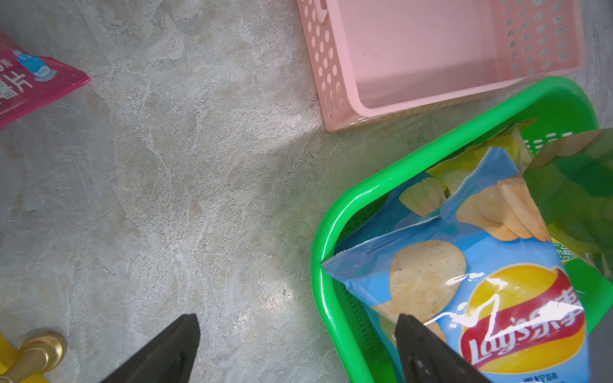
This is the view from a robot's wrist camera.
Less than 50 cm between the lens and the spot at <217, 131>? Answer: Yes
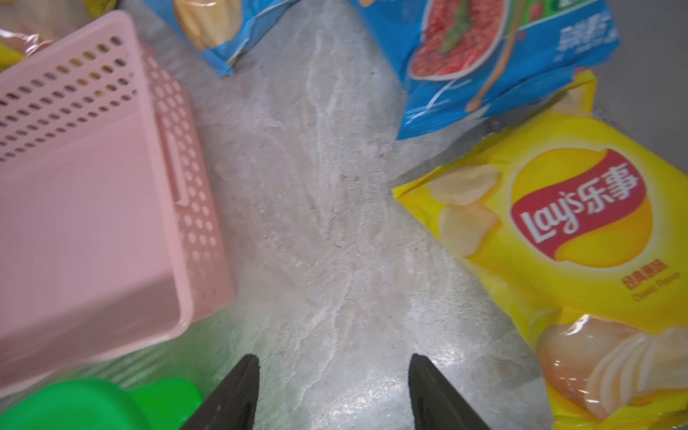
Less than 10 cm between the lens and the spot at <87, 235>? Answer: No
